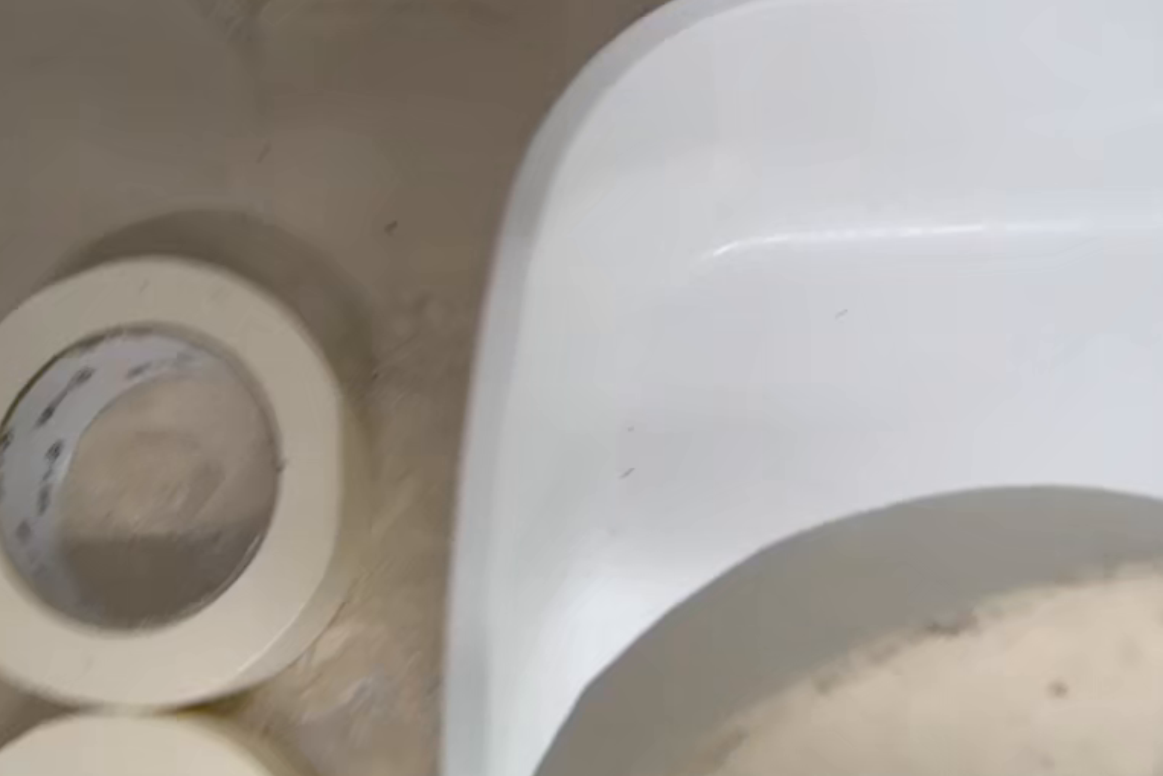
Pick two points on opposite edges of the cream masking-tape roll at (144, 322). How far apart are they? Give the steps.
Physical size ≈ 11.4 cm
Opposite edges: (112, 707), (169, 260)
Size in the image = √((169 - 112)² + (707 - 260)²) = 451 px
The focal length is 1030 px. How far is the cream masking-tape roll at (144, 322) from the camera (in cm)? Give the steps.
Depth = focal length · physical size / size in the image = 1030 · 11.4 / 451 = 26.0 cm
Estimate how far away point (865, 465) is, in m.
0.300
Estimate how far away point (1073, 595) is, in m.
0.062
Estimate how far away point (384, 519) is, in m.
0.306
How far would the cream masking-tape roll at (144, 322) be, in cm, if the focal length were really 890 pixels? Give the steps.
Depth = focal length · physical size / size in the image = 890 · 11.4 / 451 = 22.5 cm
